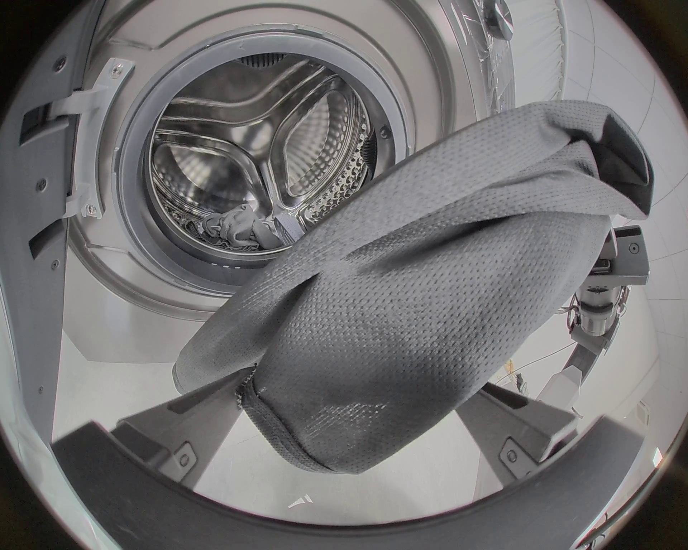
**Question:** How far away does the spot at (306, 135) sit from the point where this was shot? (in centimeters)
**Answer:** Around 38.1cm

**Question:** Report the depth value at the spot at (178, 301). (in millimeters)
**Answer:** Around 210mm

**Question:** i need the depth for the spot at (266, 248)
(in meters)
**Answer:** Around 0.374m

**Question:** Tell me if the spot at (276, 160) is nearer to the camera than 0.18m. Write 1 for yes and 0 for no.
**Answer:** 0

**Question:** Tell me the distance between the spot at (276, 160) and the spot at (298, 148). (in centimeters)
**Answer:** Around 6.1cm

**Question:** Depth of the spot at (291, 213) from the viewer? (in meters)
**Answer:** Around 0.548m

